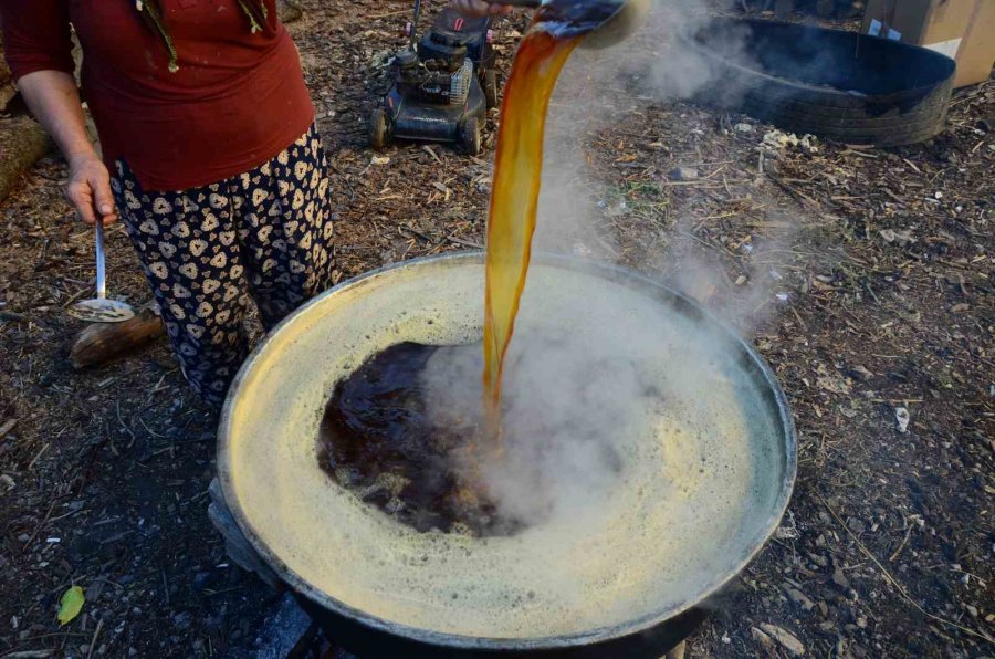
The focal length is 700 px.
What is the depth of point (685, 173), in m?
4.61
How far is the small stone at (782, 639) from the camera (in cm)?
235.5
